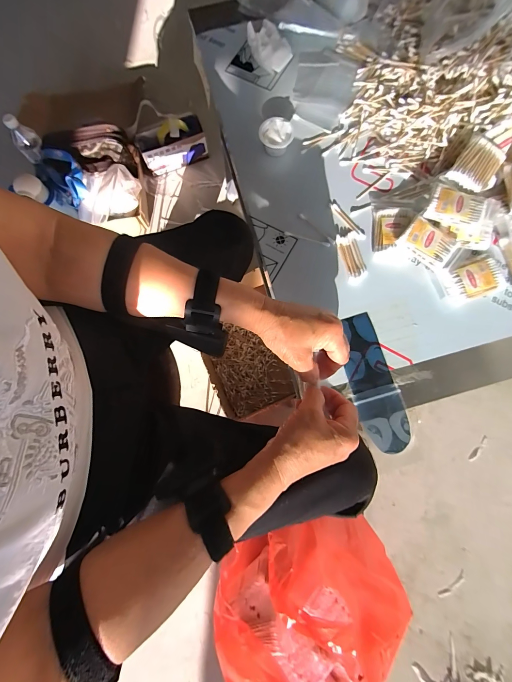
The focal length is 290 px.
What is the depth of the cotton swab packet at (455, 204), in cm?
42.0
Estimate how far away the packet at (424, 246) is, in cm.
41.9
